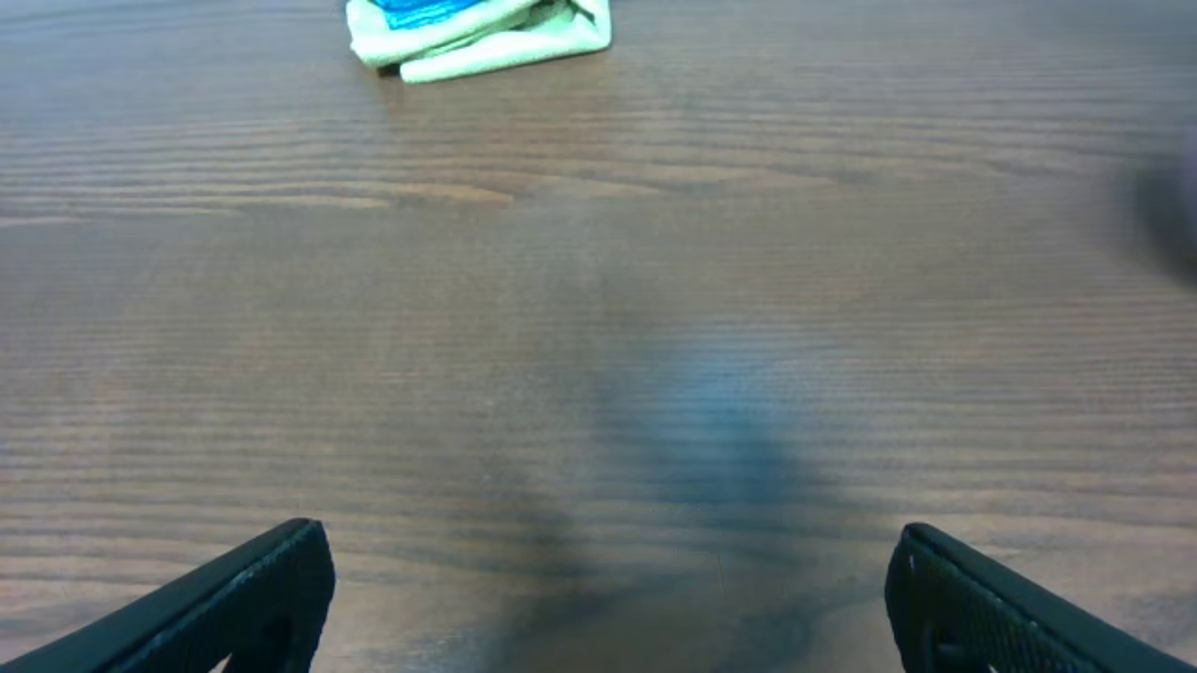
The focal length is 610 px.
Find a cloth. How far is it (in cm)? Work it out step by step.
Location: (455, 38)
Edge pixels: (352, 41), (610, 41)
Size in pixels = 610 - 352 = 258 px
Real size ≈ 15.1 cm
Depth = focal length · real size / size in pixels = 610 · 15.1 / 258 = 35.7 cm
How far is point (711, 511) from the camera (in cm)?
20.9
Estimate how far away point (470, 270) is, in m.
0.28
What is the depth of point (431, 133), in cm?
33.6
